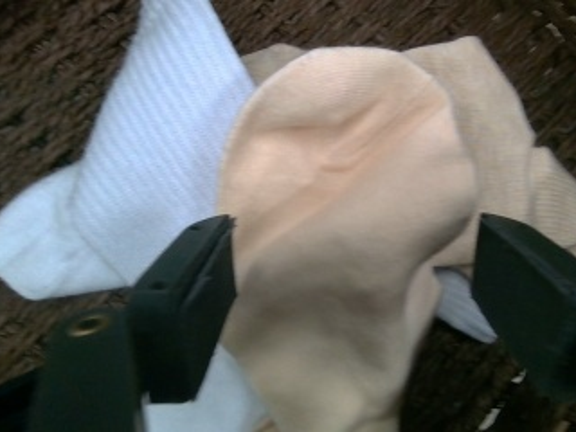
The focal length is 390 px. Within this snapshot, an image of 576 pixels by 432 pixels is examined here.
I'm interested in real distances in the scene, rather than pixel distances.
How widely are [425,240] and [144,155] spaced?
0.276 ft

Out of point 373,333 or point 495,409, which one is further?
point 495,409

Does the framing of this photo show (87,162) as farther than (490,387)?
No

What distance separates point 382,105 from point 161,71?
66 millimetres

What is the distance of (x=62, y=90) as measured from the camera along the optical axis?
0.152 metres

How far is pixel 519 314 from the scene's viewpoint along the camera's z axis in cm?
7.6

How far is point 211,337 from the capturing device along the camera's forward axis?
77 mm

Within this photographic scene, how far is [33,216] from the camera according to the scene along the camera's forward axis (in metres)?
0.133

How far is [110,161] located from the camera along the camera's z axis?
11.9 cm

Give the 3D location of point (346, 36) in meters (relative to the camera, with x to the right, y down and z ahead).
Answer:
(0.025, -0.076, 0.165)

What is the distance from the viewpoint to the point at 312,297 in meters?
0.109

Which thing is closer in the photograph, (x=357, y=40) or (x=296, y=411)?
(x=296, y=411)

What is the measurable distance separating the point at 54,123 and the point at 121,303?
7.2 centimetres

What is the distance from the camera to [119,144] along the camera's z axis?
0.119 metres

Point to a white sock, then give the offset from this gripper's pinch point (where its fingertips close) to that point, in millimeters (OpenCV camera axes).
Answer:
[152, 170], offset (-59, -21, 8)

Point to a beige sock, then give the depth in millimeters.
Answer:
[350,207], 103 millimeters

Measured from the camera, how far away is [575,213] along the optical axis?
13.7cm

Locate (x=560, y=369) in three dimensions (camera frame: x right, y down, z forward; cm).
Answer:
(4.9, 2.8, 6.6)
